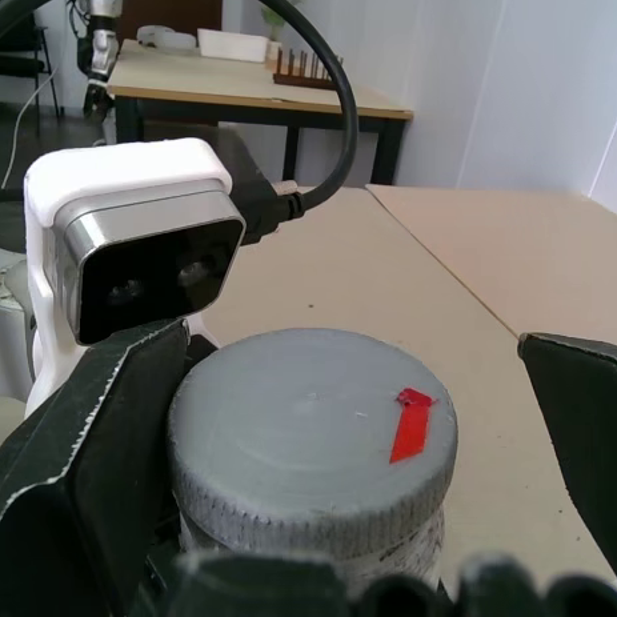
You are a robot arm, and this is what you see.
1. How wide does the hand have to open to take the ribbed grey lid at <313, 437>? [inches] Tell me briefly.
The ribbed grey lid at <313, 437>: about 1.7 inches.
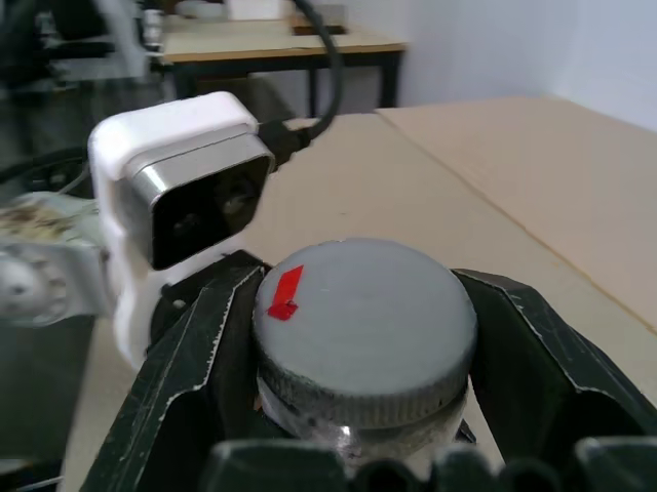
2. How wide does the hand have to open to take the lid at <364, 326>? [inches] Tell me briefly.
The lid at <364, 326>: about 1.7 inches.
